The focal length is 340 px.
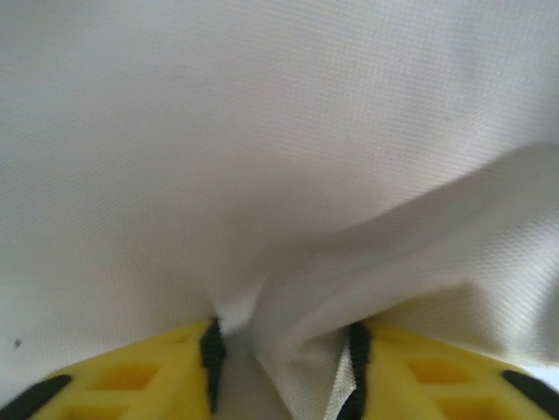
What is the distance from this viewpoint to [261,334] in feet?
0.323

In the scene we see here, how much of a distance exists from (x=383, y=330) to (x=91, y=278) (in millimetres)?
78

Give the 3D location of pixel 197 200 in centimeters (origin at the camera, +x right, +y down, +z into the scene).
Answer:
(-2.0, -0.2, 8.5)

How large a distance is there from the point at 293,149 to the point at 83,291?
70 millimetres

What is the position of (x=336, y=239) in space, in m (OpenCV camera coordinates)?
(0.015, 0.008, 0.089)

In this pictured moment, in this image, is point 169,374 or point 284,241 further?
point 284,241

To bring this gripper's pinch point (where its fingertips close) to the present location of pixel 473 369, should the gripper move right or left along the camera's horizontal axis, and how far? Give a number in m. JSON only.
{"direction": "right", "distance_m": 0.035}

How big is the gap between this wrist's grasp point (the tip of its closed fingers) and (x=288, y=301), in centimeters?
0.9

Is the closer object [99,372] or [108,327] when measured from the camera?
[99,372]

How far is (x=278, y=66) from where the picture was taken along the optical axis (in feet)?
0.239

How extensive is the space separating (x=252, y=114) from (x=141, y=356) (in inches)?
2.26

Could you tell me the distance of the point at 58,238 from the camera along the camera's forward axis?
0.087 m

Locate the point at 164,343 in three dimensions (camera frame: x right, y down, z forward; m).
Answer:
(-0.026, 0.030, 0.076)

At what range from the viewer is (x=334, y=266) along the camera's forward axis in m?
0.092

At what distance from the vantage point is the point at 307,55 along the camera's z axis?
7.2 centimetres

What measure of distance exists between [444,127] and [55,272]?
0.345 feet

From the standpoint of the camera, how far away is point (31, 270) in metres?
0.092

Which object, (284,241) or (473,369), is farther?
(284,241)

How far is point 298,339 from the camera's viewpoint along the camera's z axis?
0.091m

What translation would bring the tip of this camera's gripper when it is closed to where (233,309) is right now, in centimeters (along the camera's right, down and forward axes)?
(-1.5, -0.6, 0.4)

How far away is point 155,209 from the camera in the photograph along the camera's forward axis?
0.280ft

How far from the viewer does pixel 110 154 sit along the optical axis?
3.12 inches

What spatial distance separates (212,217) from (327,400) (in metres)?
0.059

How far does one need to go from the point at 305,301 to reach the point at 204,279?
28 millimetres
